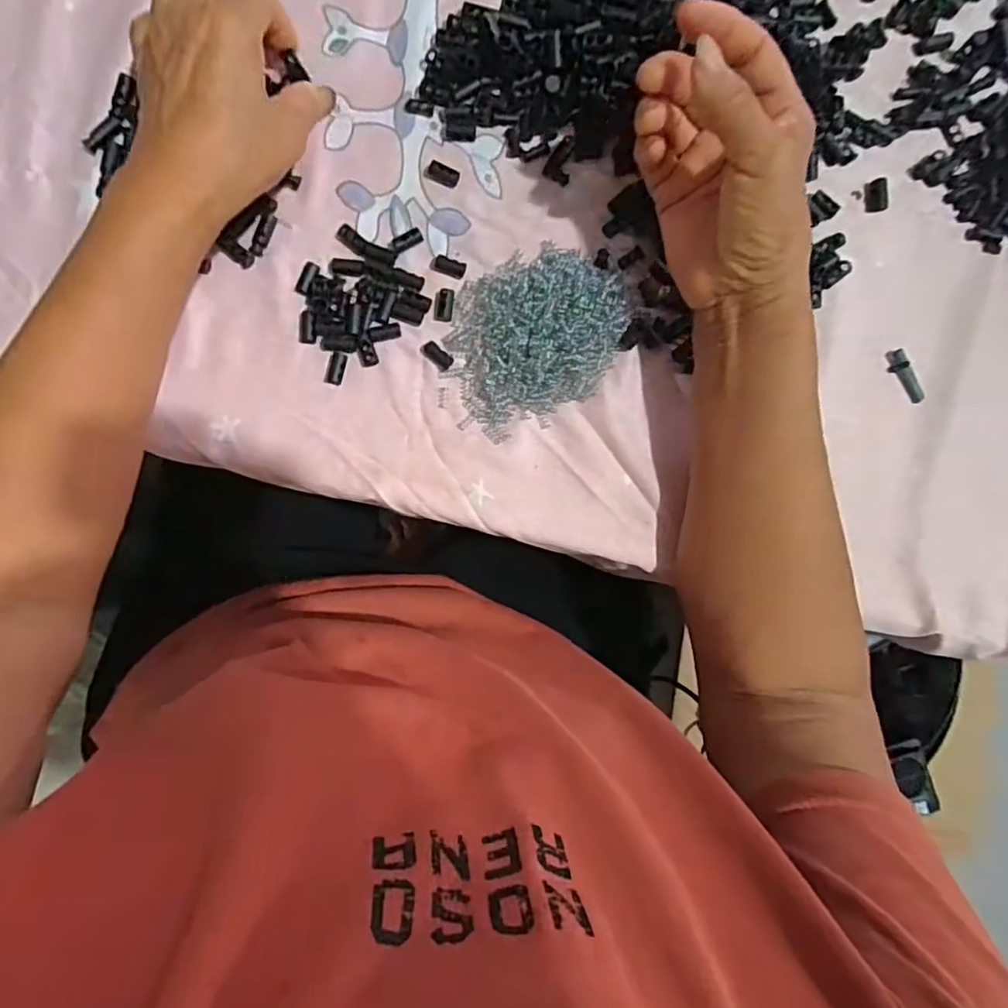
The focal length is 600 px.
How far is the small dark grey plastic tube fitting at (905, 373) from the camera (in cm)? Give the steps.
Edges: (890, 351), (919, 403)
Real span ≈ 3.8 cm
Span in pixels = √((919 - 890)² + (403 - 351)²) = 60 px
Distance from the camera = focal length · real span / span in pixels = 600 · 3.8 / 60 = 38.0 cm
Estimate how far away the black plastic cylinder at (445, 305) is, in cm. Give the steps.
Edges: (446, 288), (441, 322)
Real span ≈ 2.1 cm
Span in pixels = √((446 - 441)² + (322 - 288)²) = 34 px
Distance from the camera = focal length · real span / span in pixels = 600 · 2.1 / 34 = 37.1 cm
